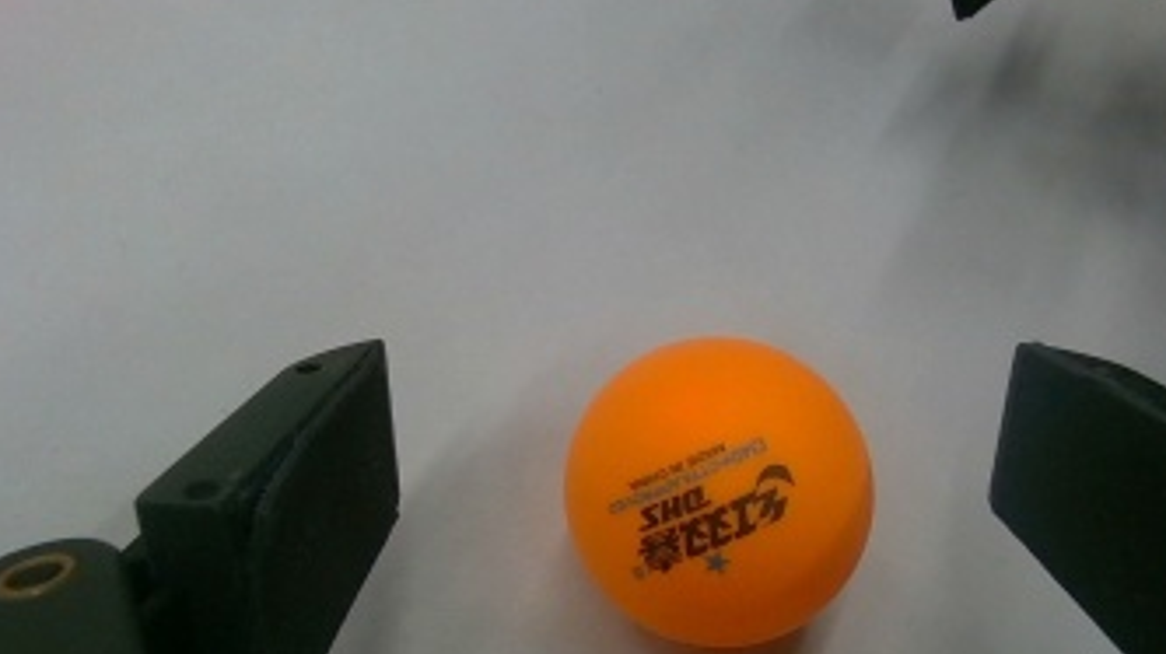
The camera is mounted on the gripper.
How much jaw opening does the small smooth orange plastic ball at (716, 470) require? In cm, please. 3.6 cm
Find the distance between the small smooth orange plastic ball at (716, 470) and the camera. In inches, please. 3.3 in
